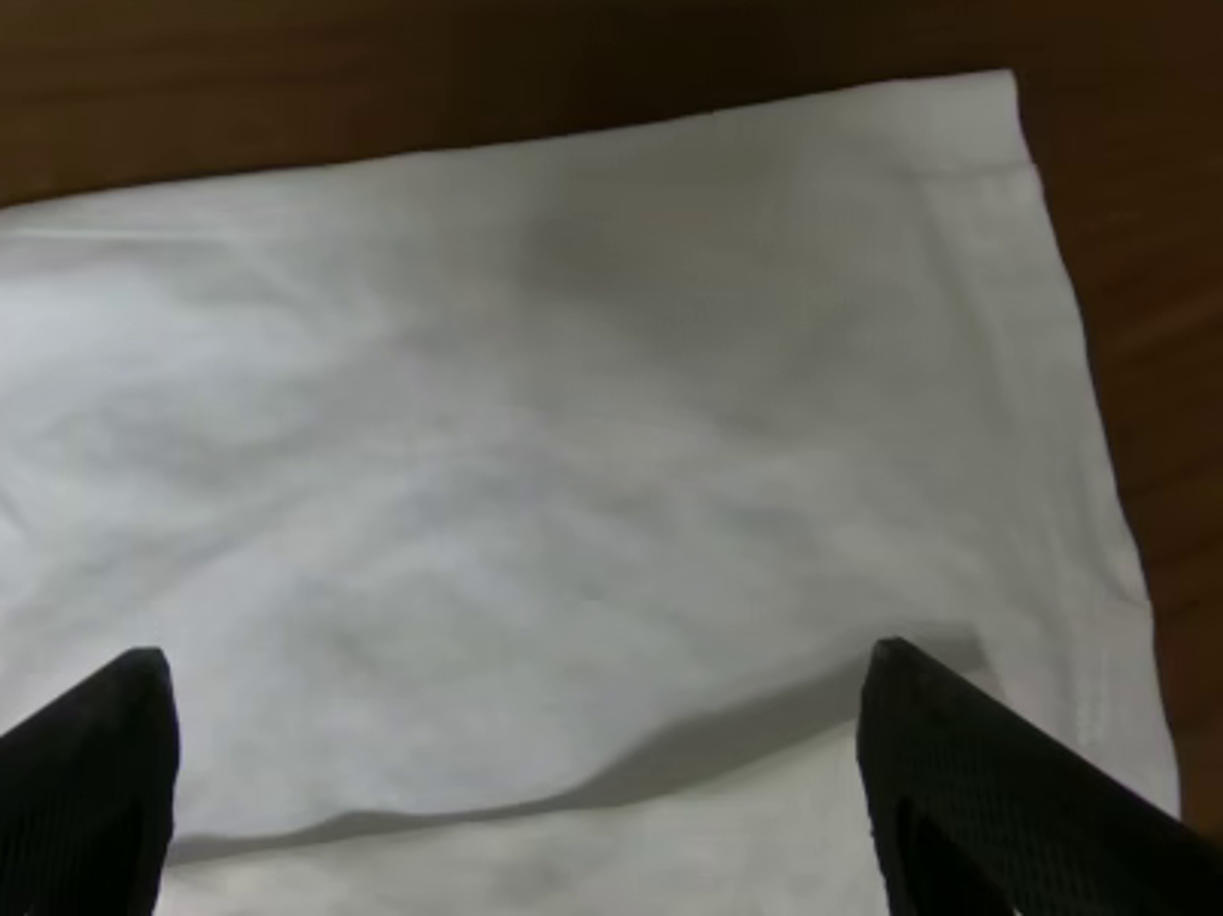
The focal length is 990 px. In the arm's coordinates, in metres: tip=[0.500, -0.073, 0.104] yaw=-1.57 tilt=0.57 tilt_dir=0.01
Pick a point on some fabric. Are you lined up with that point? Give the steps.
Fabric: pixel (520, 747)
Where the gripper would land: (512, 611)
Gap right in the image ≈ 0.001 m
Gap up in the image ≈ -0.027 m
Image right, in the arm's axes = (cos(yaw), sin(yaw)) = (cos(-1.57), sin(-1.57)) = (0.001, -1.000)
Image up, in the arm's axes = (-sin(yaw), cos(yaw)) = (1.000, 0.001)
Move = gap right * image right + gap up * image up = 0.001 * (0.001, -1.000) + (-0.027) * (1.000, 0.001) = (-0.027, -0.001) m
Target = tip + move = (0.500, -0.073) + (-0.027, -0.001) = (0.473, -0.074) m
Distance to move = sqrt((-0.027)^2 + (-0.001)^2) = 0.027 m
Lined up (within 0.02 m)? 0.027 >= 0.02, so no
